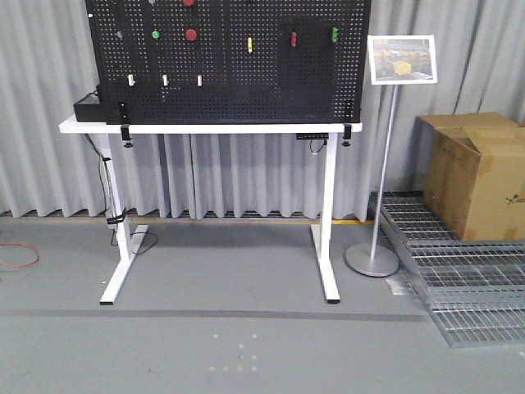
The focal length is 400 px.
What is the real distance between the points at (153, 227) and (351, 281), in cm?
126.4
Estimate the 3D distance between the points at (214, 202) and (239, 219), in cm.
19.6
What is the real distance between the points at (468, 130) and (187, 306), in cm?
158.8
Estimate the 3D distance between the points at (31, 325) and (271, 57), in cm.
152.3
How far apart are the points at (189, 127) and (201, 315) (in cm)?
85.8
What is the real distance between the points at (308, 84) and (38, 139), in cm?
179.9
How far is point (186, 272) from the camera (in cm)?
215.4
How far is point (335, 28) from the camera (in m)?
1.454
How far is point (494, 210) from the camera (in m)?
1.939
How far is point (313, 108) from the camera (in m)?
1.586
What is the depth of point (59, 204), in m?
2.639
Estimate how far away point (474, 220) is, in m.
1.914
